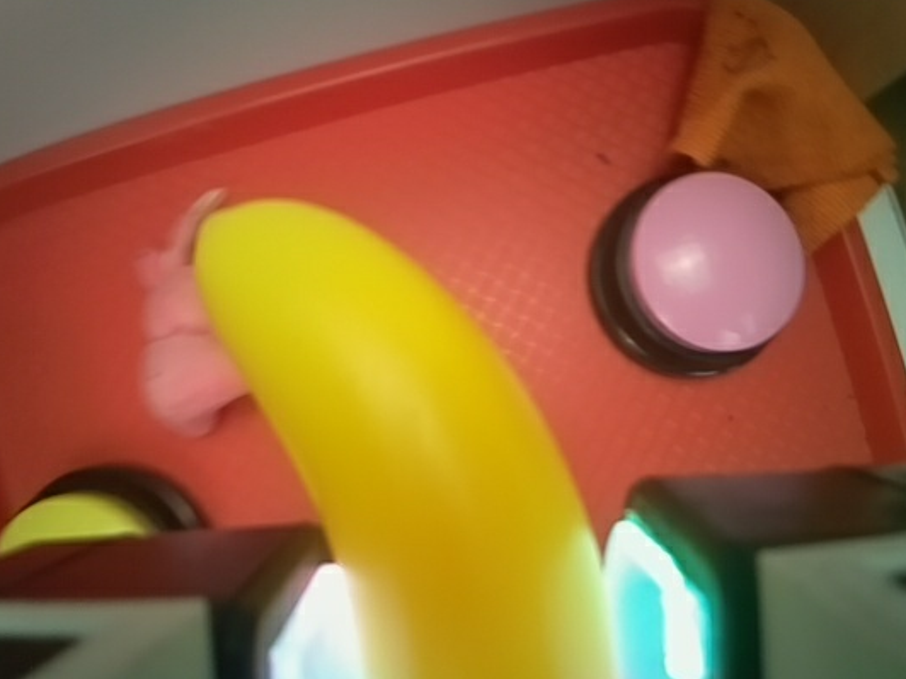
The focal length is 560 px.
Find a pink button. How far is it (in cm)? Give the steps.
Location: (716, 245)
Opposite edges: (717, 174), (717, 351)
Apparent size = 351 - 174 = 177 px
Physical size ≈ 6.7 cm
Depth = focal length · physical size / apparent size = 560 · 6.7 / 177 = 21.2 cm
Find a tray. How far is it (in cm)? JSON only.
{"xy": [484, 143], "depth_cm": 24.1}
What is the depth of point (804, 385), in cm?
24.7
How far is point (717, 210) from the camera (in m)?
0.207
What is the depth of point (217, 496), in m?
0.227
